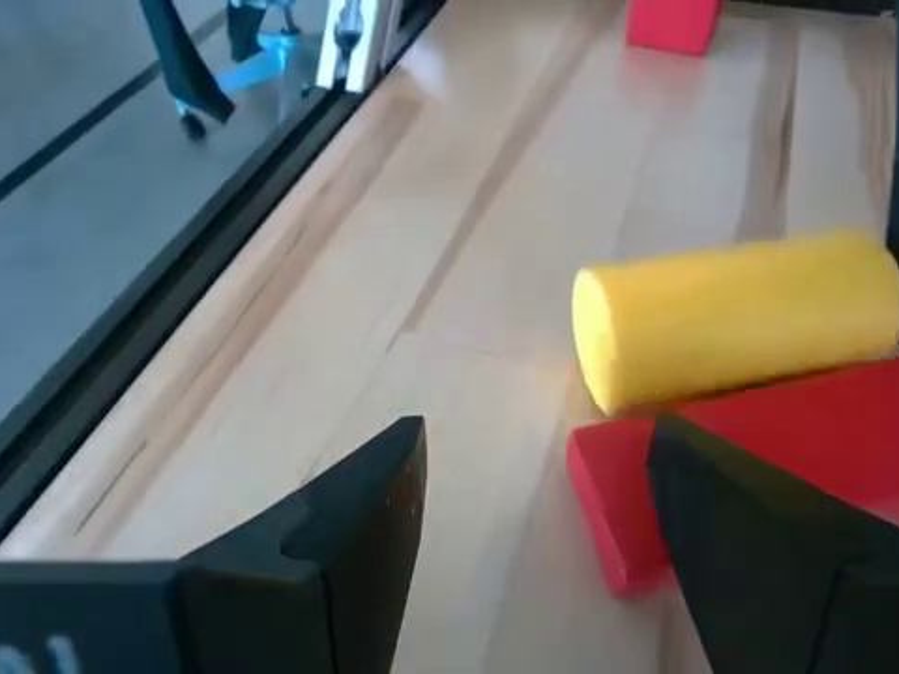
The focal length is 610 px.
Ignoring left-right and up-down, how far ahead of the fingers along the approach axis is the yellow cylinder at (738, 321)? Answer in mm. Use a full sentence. The forward distance from the fingertips along the gripper's pointing direction to the yellow cylinder at (738, 321) is 12 millimeters.
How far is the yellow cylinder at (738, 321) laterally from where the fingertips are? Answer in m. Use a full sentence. Measured sideways from the fingers, the position of the yellow cylinder at (738, 321) is 0.038 meters to the right.
